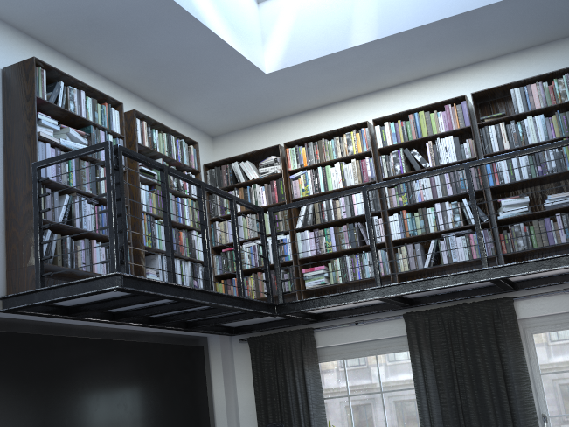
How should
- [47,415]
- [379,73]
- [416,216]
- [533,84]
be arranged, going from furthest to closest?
[379,73] > [533,84] > [416,216] > [47,415]

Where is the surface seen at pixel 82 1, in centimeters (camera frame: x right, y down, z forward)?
(-141, -148, 532)

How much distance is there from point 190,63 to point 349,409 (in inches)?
135

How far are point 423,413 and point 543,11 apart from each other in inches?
136

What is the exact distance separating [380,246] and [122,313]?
2.44 metres

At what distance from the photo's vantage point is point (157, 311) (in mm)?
5702

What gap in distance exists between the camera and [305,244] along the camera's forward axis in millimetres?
7219

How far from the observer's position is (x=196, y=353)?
7.19m

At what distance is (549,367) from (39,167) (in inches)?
173

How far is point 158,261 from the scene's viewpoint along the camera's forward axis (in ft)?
20.3

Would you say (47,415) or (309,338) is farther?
(309,338)

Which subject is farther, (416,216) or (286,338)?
(286,338)

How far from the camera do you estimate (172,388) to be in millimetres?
6701

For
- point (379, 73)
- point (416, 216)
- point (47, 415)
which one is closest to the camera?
point (47, 415)

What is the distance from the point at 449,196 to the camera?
239 inches

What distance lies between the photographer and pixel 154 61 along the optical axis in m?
6.33

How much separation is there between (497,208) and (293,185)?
6.15ft

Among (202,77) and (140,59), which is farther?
(202,77)

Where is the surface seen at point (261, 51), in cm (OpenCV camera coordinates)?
(-20, -143, 684)

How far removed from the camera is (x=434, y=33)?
6.47m

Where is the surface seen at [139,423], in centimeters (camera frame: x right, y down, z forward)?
(-116, 168, 615)

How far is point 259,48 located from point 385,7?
1.14 metres

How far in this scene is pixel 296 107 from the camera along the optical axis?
25.1ft
